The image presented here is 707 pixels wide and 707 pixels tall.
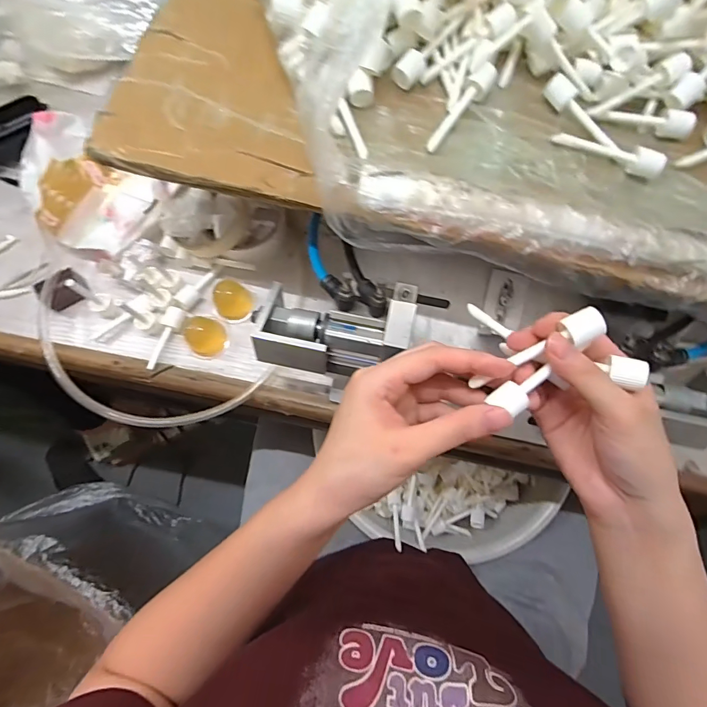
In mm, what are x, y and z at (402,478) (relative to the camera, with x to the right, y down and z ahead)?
(28, 69, 233)

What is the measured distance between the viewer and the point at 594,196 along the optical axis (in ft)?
1.02

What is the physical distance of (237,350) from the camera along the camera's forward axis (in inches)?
17.42

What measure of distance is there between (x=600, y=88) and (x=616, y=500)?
31.4 cm

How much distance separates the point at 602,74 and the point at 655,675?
42.5 centimetres

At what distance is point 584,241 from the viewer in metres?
0.28

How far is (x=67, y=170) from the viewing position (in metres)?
0.45

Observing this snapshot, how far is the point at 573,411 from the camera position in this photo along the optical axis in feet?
0.88

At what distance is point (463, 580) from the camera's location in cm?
46.2

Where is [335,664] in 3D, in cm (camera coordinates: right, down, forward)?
(-0.9, 16.9, 23.2)

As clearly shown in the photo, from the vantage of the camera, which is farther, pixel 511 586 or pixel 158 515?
pixel 158 515

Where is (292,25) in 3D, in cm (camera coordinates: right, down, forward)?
(-4.3, -24.1, 31.6)

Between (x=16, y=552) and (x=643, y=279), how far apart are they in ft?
2.79

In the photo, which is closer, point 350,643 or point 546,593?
point 350,643

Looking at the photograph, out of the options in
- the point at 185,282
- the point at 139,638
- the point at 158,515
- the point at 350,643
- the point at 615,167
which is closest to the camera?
the point at 350,643

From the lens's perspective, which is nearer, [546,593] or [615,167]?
[615,167]

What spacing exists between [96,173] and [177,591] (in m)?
0.42

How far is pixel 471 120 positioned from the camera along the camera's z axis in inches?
12.62

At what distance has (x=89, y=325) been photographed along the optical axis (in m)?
0.47

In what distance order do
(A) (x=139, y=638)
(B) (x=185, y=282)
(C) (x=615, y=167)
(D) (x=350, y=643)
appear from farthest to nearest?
(B) (x=185, y=282)
(C) (x=615, y=167)
(A) (x=139, y=638)
(D) (x=350, y=643)

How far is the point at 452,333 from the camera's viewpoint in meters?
0.39

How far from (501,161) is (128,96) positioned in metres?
0.29

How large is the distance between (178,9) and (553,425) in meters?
0.44
